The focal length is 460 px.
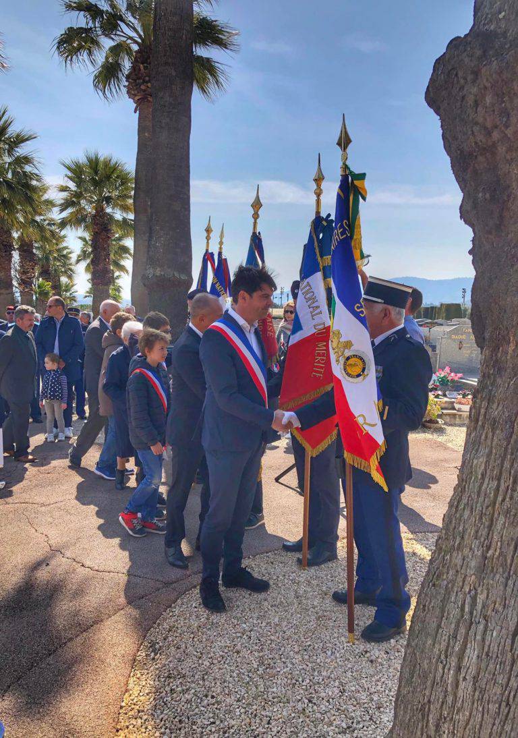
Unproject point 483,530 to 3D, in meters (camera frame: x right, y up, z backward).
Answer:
(0.76, -0.54, -1.56)

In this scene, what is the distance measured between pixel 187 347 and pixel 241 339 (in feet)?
2.16

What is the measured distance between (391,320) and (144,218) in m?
8.80

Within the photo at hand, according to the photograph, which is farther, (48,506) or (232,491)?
(48,506)

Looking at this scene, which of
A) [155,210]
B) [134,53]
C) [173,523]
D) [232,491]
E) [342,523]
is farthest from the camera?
[134,53]

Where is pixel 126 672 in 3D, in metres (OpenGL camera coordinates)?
(-0.72, -1.65, -2.52)

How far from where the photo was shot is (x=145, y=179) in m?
10.6

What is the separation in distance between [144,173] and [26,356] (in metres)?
6.02

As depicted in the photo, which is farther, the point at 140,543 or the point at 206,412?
the point at 140,543

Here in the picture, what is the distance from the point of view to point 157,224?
24.0 feet

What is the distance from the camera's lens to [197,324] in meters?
3.77

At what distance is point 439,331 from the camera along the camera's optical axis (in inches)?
580

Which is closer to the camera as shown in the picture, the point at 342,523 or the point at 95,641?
the point at 95,641

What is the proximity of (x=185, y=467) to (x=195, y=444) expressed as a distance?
0.68ft

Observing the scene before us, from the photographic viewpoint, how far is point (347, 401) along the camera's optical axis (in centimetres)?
287

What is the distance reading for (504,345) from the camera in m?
1.55

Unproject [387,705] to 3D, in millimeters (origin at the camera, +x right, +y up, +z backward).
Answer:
(638, -1674, -2303)

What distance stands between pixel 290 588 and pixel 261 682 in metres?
0.95

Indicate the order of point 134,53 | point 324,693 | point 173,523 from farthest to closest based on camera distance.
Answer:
point 134,53, point 173,523, point 324,693

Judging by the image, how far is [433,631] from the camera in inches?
64.7

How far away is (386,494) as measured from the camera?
291cm

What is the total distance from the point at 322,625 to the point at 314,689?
55cm

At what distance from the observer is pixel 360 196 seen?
3.02m
